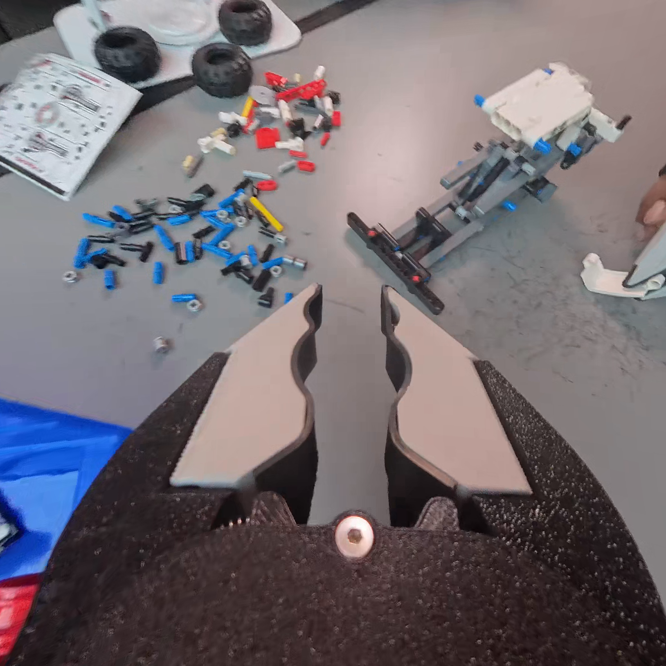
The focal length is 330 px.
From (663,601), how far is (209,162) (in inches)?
16.29

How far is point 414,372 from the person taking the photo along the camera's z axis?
89 mm

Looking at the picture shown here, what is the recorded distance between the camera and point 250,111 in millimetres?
307

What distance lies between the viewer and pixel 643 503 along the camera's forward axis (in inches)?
7.09

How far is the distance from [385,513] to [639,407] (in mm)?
177

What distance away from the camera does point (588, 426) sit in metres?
0.197

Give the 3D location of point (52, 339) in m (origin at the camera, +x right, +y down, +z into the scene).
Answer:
(-0.178, 0.003, 0.222)

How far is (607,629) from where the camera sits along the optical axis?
0.137 feet

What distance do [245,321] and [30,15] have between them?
8.121 ft

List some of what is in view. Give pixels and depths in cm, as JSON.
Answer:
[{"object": "instruction booklet", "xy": [44, 118], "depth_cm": 27.7}]

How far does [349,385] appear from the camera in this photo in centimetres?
20.9

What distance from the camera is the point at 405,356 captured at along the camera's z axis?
0.312 feet

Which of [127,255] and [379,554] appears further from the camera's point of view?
[127,255]

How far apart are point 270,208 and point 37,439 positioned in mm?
203

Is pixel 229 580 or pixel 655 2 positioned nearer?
pixel 229 580

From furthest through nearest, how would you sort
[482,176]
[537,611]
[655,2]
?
1. [655,2]
2. [482,176]
3. [537,611]

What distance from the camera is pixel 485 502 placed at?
0.060 m

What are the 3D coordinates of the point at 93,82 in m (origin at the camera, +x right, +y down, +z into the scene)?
(-0.193, -0.205, 0.275)
